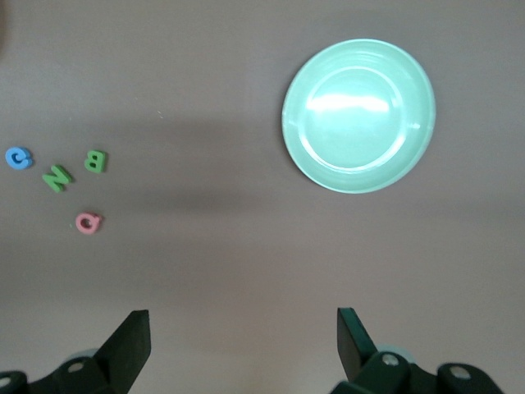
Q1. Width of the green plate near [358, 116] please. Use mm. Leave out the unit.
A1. 200

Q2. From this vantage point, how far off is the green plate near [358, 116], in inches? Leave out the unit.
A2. 17.0

